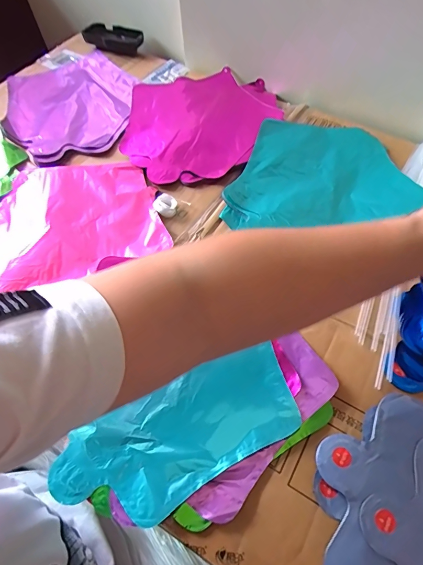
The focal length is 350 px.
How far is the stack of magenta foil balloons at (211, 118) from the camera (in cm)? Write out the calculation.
Edges: (119, 145), (283, 113)
Actual size: about 25.3 cm
Size in pixels = sqrt((283 - 119)^2 + (145 - 113)^2) = 167 px
Distance = focal length * actual size / size in pixels = 350 * 25.3 / 167 = 53.0 cm
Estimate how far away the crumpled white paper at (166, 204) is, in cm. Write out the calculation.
Edges: (155, 198), (176, 213)
Actual size: about 3.3 cm
Size in pixels = sqrt((176 - 155)^2 + (213 - 198)^2) = 26 px
Distance = focal length * actual size / size in pixels = 350 * 3.3 / 26 = 44.4 cm
